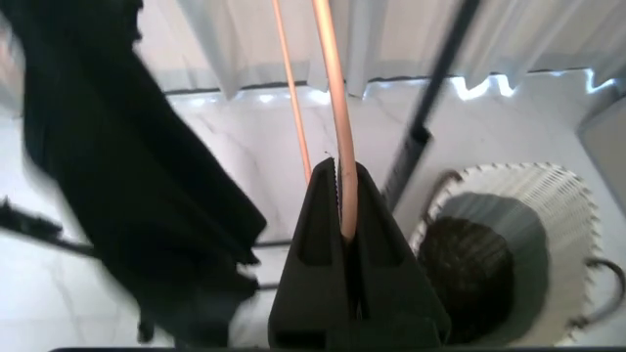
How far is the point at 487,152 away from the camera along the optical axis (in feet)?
4.048

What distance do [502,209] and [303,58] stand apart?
91.2cm

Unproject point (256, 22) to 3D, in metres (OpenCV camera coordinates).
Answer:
(-0.201, -0.570, 1.169)

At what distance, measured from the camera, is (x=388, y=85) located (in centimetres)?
138.0

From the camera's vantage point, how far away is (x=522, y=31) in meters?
1.146

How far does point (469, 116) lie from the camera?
130.5cm

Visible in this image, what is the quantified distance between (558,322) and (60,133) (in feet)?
2.703

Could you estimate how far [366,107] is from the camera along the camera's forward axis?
4.401 feet

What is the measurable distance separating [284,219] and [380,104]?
2.090 feet

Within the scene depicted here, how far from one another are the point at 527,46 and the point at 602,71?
460mm

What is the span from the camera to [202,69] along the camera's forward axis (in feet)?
4.351

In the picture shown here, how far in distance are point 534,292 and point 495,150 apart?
2.127 feet

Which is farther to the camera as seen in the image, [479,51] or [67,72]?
[479,51]

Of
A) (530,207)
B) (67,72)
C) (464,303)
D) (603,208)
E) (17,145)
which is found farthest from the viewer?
(17,145)

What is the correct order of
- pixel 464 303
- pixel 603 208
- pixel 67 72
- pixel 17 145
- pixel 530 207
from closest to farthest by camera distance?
pixel 67 72
pixel 530 207
pixel 464 303
pixel 603 208
pixel 17 145

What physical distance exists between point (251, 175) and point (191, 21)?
0.577 meters

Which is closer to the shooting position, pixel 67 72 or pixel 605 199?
pixel 67 72

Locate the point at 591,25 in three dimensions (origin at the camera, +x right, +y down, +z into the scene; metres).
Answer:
(1.046, -0.562, 1.173)

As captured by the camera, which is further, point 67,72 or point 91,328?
point 91,328

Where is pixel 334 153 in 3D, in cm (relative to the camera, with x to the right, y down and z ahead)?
(8.9, -9.1, 125.0)

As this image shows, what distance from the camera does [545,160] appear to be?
1206 mm

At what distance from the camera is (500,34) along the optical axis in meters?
1.135

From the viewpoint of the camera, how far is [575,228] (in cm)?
68.5
